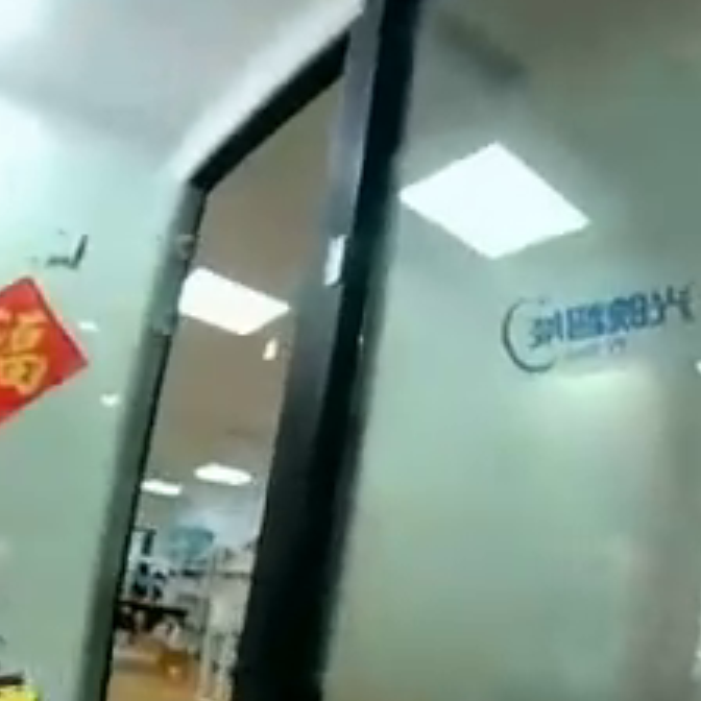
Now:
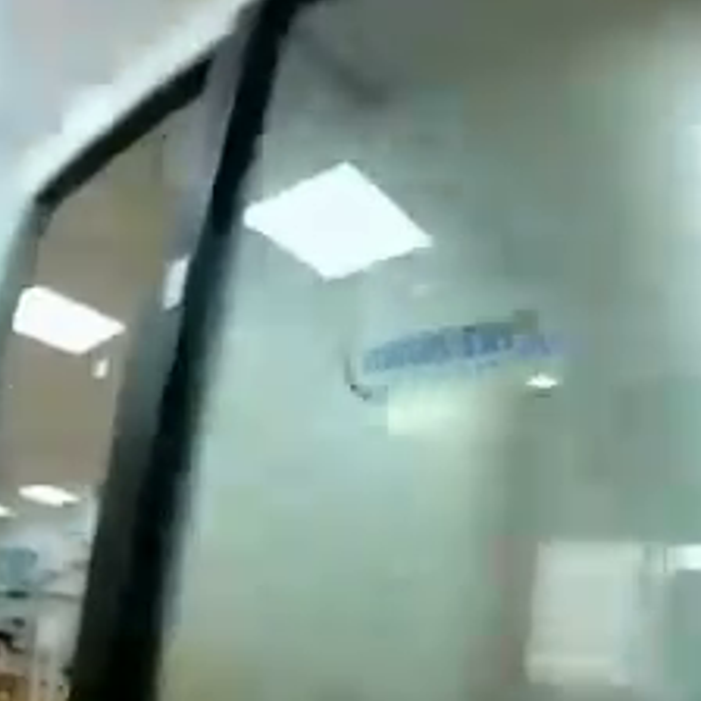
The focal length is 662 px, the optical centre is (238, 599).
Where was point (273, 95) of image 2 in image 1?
[412, 73]
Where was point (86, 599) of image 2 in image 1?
[254, 577]
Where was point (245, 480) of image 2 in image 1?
[412, 459]
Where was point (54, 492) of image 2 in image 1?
[229, 473]
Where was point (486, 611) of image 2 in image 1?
[648, 596]
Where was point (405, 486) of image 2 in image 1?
[569, 466]
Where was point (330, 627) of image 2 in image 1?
[494, 608]
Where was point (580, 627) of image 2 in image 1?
out of view
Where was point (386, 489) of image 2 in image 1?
[551, 469]
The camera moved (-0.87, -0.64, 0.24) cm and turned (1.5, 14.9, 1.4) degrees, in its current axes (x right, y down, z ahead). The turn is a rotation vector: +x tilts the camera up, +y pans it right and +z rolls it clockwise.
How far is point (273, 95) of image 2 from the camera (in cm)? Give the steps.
In image 1: (412, 73)
Lens distortion: too large to triangulate
Estimated depth ≈ 93.0 cm
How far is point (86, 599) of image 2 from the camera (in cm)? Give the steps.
In image 1: (254, 577)
Lens distortion: small
Corrected for the turn = (254, 577) rotated by (-1.5, -14.9, -1.4) degrees = (79, 596)
Shift in x = 79 − 86 = -7 px, too small to triangulate
Estimated depth ≈ 96.9 cm
